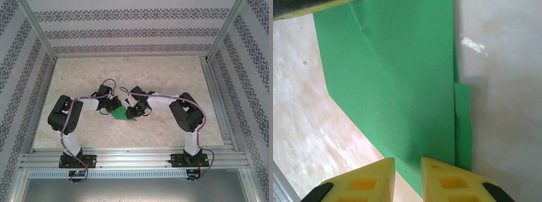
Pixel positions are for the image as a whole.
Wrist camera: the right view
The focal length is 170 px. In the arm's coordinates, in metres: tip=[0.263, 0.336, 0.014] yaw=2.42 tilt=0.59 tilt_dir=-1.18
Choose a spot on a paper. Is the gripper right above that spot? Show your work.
Paper: pixel (399, 75)
Spot straight below the gripper: (412, 161)
Error right in the picture ≈ -0.006 m
Error up in the picture ≈ 0.049 m
Picture right, in the arm's axes = (cos(yaw), sin(yaw)) = (cos(2.42), sin(2.42)) = (-0.751, 0.661)
Picture up, in the arm's axes = (-sin(yaw), cos(yaw)) = (-0.661, -0.751)
Move = error right × picture right + error up × picture up = -0.006 × (-0.751, 0.661) + 0.049 × (-0.661, -0.751) = (-0.028, -0.041) m
Target = tip + move = (0.263, 0.336) + (-0.028, -0.041) = (0.235, 0.295) m
Length of the move = √((-0.028)² + (-0.041)²) = 0.050 m
Lined up (within 0.02 m)? 0.050 ≥ 0.02, so no
